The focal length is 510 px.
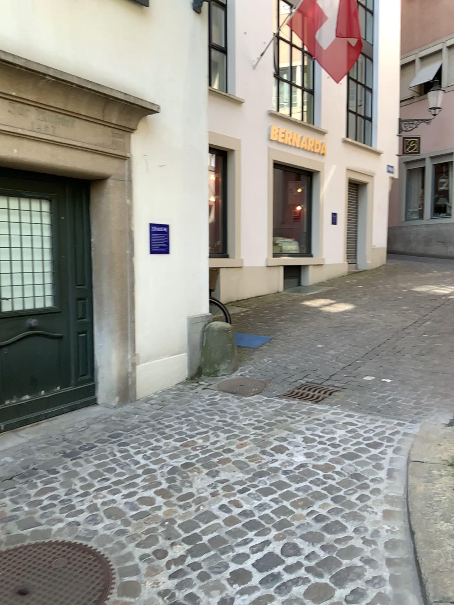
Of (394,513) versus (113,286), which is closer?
(394,513)

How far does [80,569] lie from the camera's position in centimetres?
218

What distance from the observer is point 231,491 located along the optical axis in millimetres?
2791

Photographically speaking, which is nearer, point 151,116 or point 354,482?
point 354,482

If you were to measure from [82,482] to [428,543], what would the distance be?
1893 millimetres

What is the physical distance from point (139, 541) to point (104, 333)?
224 cm

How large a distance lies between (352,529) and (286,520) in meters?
0.32

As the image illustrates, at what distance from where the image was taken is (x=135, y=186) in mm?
4434

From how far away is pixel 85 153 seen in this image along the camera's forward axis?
3932 mm

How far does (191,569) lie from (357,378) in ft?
9.94

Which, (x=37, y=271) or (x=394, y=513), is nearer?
(x=394, y=513)

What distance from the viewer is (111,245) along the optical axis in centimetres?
426

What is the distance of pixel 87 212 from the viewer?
4.31 m

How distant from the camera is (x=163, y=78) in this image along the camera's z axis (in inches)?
185

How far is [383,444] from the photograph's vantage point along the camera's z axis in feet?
10.9

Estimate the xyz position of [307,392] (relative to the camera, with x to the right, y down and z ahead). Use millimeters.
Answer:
(709, 817, 4520)

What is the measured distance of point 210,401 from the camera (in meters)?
4.46

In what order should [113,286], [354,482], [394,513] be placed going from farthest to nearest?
[113,286], [354,482], [394,513]

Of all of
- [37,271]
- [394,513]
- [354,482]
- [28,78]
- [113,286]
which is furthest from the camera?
[113,286]

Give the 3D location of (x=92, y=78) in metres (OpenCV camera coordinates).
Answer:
(-1.02, -1.68, 3.82)

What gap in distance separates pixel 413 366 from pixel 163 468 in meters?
2.93

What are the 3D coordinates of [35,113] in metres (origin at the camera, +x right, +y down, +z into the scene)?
(-1.34, -1.31, 3.54)

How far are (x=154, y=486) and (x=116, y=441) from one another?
79cm
